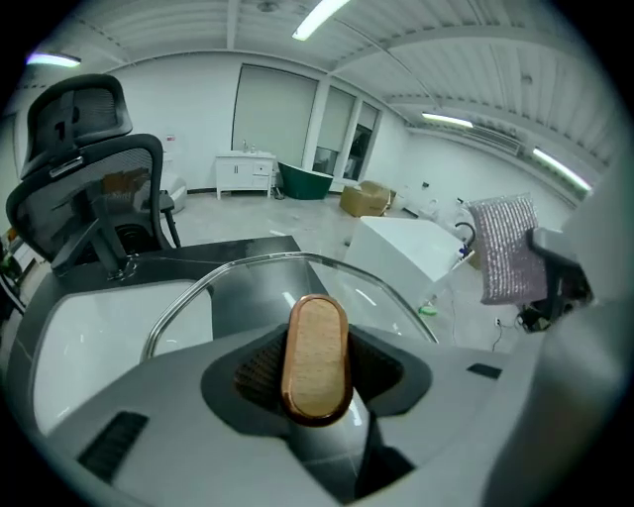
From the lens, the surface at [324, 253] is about 1.66 m away.
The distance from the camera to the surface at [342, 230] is 2.25 m.
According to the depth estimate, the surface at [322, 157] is 3.32 m from the camera.
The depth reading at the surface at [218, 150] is 2.17 m.
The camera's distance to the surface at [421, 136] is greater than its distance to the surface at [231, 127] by 1.26 m.
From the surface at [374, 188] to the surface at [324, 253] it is 2.03 m.
